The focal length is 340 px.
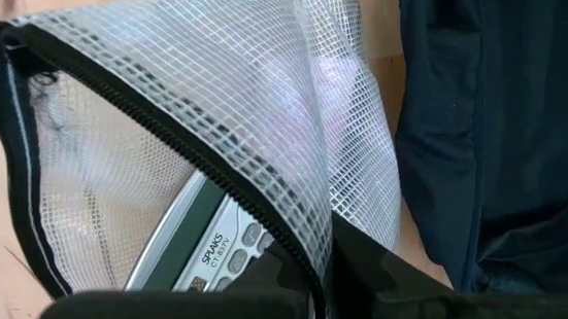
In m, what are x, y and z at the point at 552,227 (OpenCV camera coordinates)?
(0.263, 0.067, 0.319)

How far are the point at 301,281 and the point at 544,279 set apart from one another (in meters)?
0.36

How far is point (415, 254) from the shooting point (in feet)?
1.05

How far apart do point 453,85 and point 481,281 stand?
6.69 inches

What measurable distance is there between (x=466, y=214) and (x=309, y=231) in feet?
0.76

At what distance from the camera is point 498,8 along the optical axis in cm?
26.3

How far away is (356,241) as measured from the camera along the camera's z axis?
0.08m

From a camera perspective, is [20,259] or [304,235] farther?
[20,259]

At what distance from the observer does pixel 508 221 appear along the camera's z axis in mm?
315

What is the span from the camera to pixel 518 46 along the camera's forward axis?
27.4cm

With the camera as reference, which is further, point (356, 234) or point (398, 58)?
point (398, 58)

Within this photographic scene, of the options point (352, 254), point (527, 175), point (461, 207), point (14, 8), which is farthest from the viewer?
point (527, 175)

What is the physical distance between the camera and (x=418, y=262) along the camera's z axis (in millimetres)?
325

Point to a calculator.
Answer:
[218,251]

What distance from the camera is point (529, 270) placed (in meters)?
0.31

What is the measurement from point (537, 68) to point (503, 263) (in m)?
0.18

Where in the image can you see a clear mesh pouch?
(166,137)

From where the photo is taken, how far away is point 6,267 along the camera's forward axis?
24.9 centimetres

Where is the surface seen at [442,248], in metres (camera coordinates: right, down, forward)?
(0.128, 0.072, 0.266)
